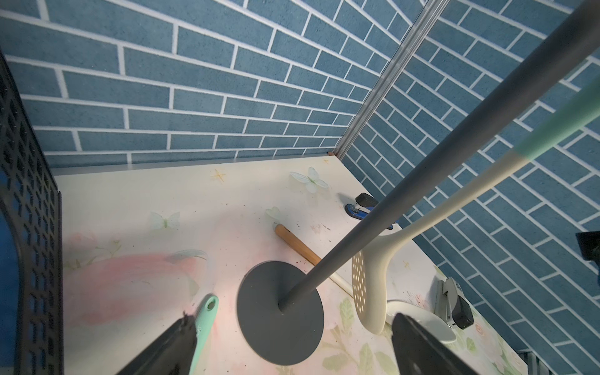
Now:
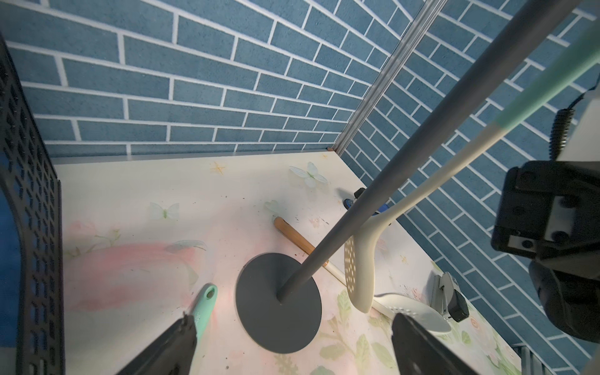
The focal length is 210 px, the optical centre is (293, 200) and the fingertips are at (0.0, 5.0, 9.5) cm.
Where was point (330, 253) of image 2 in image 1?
[338, 265]
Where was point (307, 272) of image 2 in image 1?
[311, 283]
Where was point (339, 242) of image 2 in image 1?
[348, 255]
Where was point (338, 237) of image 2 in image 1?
[346, 249]
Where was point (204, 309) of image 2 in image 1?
[205, 321]
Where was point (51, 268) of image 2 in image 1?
[50, 282]
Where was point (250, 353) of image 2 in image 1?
[252, 366]
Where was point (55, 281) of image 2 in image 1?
[55, 296]
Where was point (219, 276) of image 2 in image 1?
[220, 286]
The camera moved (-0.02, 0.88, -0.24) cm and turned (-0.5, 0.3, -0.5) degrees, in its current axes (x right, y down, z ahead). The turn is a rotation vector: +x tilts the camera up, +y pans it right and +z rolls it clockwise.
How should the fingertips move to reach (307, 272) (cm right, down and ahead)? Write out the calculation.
Match in image 1: (311, 283)
Lens distortion: small
Corrected for the turn = (311, 283) rotated by (0.5, -0.3, 0.5) degrees = (309, 281)
Disparity in y = 281 - 272 = 9 px, too small to triangulate
Depth by eye ≈ 26.2 cm
Right of the camera ≈ 1.7 cm
Down from the camera ≈ 8.4 cm
From the fingertips = (right, down, depth) - fingertips = (1.7, 8.4, 26.2) - (0.0, 5.0, 9.5) = (1.7, 3.4, 16.7) cm
Is that point where the fingertips would close? no
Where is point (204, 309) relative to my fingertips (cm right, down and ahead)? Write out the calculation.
Match in image 1: (205, 321)
Lens distortion: small
Corrected for the turn = (205, 321) rotated by (0.5, -0.3, 0.5) degrees = (203, 318)
Disparity in y = 318 - 309 = 9 px, too small to triangulate
Depth by eye ≈ 26.0 cm
Right of the camera ≈ -11.0 cm
Down from the camera ≈ 12.6 cm
From the fingertips = (right, down, depth) - fingertips = (-11.0, 12.6, 26.0) - (0.0, 5.0, 9.5) = (-11.0, 7.6, 16.5) cm
Is that point where the fingertips would close? no
